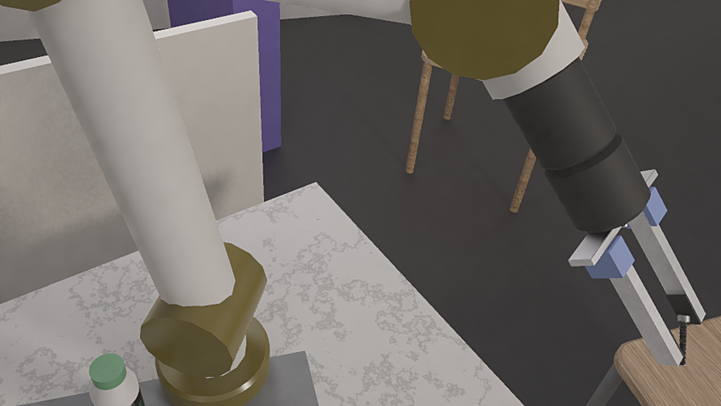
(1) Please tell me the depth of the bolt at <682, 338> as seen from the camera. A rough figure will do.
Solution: About 49 cm
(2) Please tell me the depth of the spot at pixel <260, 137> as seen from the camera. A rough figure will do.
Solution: About 107 cm
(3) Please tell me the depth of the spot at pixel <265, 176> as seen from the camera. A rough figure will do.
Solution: About 207 cm
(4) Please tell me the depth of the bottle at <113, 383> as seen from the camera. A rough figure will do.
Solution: About 55 cm
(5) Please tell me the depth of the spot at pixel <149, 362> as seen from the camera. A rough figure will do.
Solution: About 68 cm
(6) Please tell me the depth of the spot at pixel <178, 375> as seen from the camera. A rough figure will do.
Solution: About 63 cm
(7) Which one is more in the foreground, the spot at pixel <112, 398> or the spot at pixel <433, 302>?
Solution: The spot at pixel <112, 398>
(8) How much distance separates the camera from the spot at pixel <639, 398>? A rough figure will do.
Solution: About 106 cm
